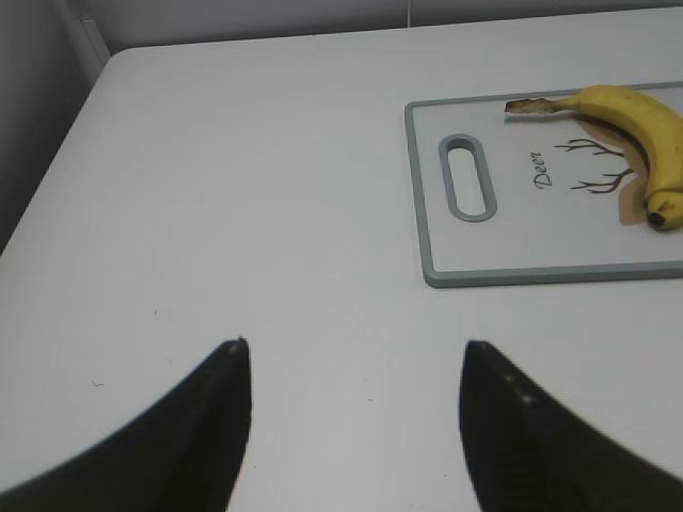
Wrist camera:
Tell me the along-axis distance from the gripper's tips to the deer-printed cutting board at column 560, row 178.
0.345 m.
Work out how far left or right the deer-printed cutting board at column 560, row 178 is from the claw.
Right: 0.183 m.
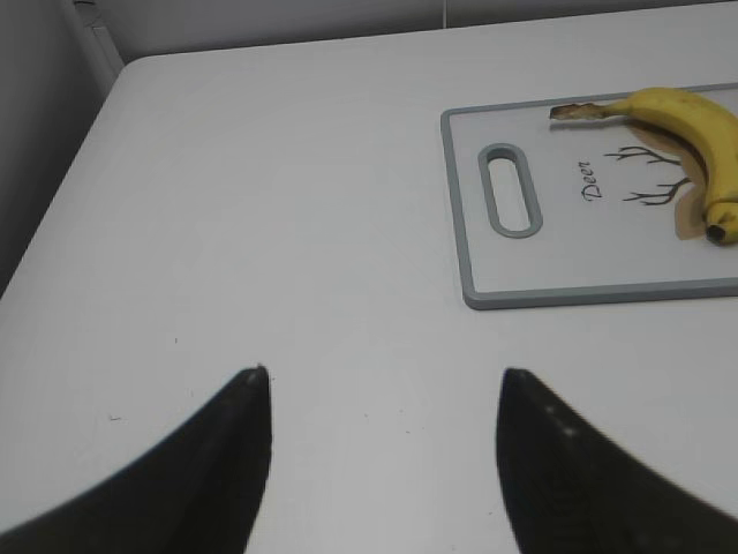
Tell me the along-axis distance from the gripper's tips to the deer-printed cutting board at column 611, row 230.
0.307 m.
Work out how far left or right the deer-printed cutting board at column 611, row 230 is from the claw.
Right: 0.176 m.
